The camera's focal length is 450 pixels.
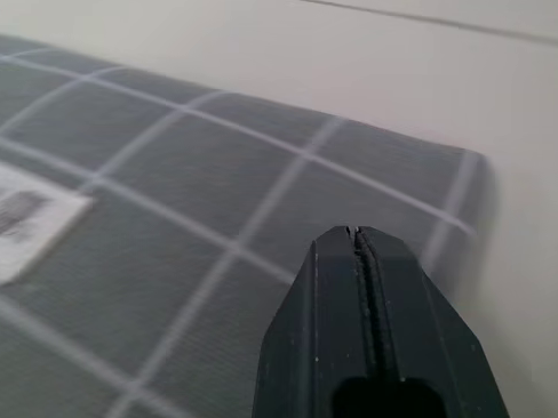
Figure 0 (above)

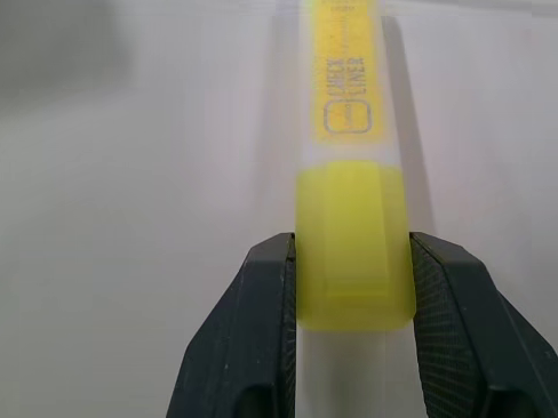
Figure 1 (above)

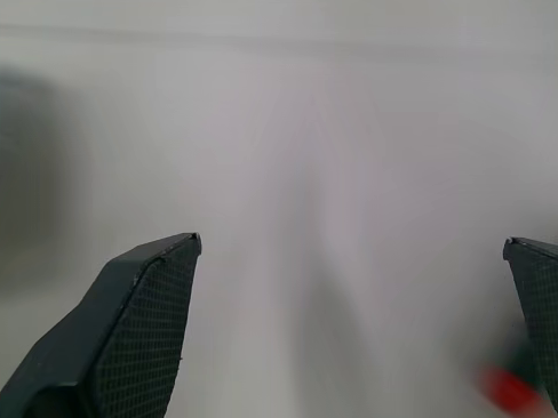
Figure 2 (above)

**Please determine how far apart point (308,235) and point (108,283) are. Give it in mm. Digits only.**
115

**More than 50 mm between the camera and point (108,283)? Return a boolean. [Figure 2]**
True

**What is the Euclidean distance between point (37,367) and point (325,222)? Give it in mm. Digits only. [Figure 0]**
67

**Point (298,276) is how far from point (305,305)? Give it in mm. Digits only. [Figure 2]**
12

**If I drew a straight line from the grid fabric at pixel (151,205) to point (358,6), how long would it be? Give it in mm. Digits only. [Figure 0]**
154

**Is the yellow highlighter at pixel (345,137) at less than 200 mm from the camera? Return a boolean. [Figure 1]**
True

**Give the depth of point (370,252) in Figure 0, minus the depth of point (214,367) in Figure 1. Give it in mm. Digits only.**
23

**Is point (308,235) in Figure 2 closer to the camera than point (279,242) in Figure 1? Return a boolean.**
False

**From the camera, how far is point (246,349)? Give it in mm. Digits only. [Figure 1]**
63

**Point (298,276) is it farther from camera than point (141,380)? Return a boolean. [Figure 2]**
True

